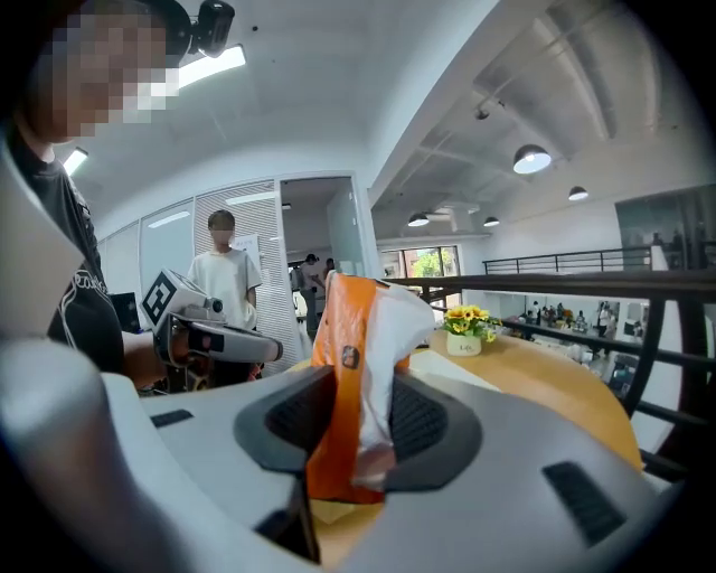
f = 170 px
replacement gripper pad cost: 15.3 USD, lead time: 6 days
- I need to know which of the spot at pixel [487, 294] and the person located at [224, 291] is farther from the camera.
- the spot at pixel [487, 294]
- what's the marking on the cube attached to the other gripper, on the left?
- It has a black and white square marker, like a fiducial tag.
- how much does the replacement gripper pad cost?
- The replacement gripper pad costs 15.3 USD.
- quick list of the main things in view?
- gripper jaws, packet, second gripper, people, potted flowers, table, railing, ceiling lamps
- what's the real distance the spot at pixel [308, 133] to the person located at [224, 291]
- approx. 199 cm
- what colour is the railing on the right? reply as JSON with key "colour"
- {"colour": "black"}
